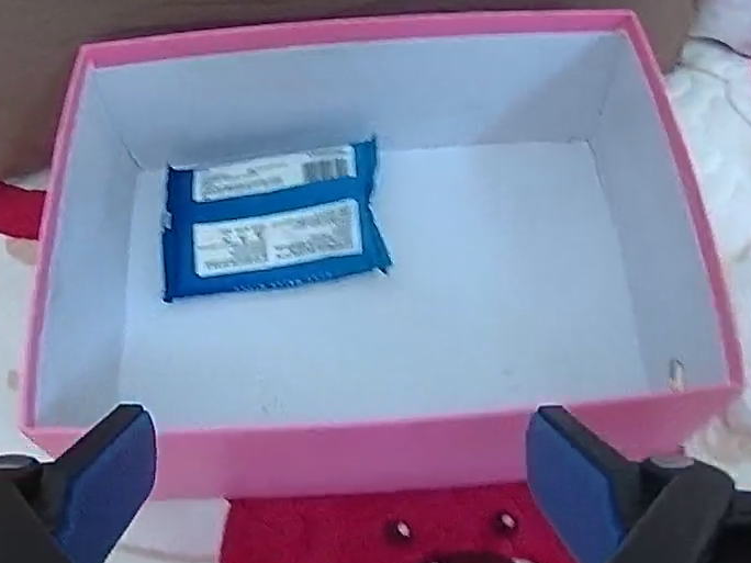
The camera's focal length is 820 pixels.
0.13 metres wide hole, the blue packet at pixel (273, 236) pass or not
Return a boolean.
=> True
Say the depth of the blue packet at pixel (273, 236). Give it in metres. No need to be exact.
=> 0.44 metres
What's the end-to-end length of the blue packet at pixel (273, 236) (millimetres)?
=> 115 millimetres
